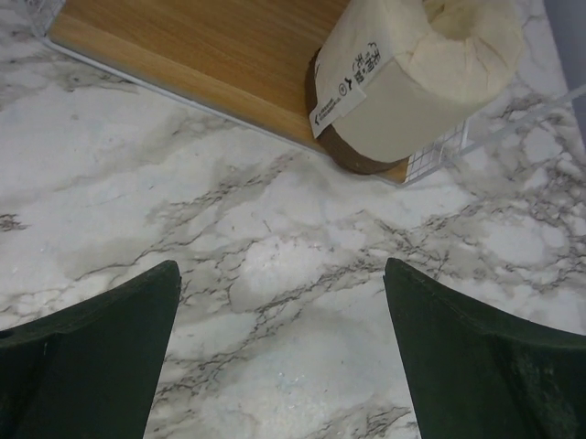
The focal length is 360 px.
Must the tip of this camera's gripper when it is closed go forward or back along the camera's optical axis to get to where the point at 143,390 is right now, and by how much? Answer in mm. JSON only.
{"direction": "back", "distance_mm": 37}

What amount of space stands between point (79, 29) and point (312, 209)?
213 mm

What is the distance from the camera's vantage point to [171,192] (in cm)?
26.1

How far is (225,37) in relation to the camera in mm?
285

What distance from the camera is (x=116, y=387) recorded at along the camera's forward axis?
0.096m

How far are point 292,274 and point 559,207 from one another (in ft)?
1.028

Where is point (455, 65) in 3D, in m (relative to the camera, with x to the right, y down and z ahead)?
(0.088, -0.086, 0.197)

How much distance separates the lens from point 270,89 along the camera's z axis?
288mm

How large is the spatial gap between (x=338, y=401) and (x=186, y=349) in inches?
4.70

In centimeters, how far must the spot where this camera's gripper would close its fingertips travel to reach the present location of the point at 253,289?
12.3

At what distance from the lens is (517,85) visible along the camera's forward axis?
40.3cm

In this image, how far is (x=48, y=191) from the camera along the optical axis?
0.236 m

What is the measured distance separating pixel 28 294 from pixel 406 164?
0.966 feet

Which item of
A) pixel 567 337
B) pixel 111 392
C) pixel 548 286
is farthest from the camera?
pixel 548 286

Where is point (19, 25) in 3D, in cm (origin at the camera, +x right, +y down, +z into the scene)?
(-19.5, -13.9, 25.1)

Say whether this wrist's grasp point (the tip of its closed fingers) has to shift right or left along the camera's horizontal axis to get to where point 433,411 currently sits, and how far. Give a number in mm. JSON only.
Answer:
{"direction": "right", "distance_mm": 44}

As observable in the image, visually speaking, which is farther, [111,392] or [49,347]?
[111,392]

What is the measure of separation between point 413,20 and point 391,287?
0.149 m

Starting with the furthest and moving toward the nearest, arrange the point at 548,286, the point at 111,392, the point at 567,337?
the point at 548,286
the point at 111,392
the point at 567,337

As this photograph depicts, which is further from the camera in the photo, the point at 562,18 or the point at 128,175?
the point at 562,18

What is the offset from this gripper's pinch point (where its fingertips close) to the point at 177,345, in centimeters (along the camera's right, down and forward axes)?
(-7.4, 6.4, 9.3)

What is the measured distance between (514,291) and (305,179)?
23.0cm

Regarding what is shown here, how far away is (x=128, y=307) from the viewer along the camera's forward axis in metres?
0.103

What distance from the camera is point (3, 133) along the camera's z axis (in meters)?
0.234

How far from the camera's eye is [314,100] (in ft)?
0.899

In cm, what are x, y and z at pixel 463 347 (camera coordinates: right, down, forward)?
(3.7, 2.8, 7.9)
